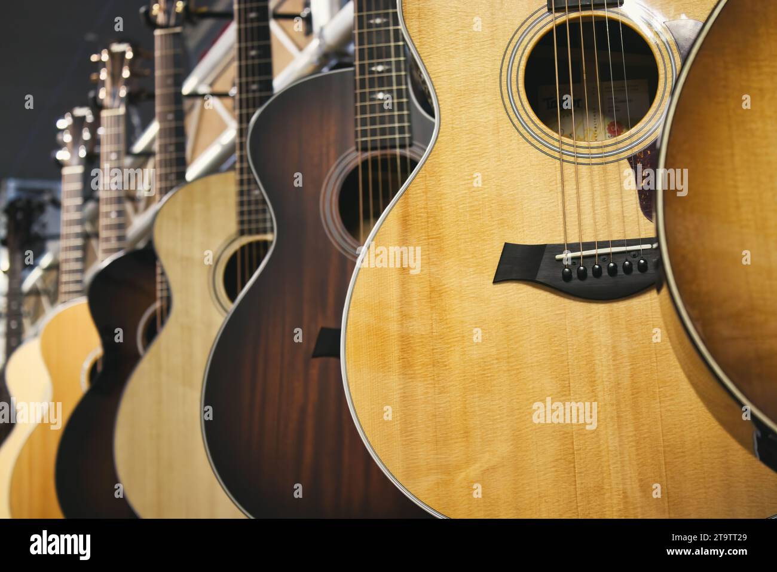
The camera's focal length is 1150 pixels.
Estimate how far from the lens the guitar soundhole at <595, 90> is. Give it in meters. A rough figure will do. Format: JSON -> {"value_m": 0.92}
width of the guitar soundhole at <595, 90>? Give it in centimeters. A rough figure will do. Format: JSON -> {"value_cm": 10}
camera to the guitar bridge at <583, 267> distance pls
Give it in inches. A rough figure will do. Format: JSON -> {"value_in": 33}
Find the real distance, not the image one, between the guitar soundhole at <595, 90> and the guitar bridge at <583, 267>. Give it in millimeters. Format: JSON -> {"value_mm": 167}
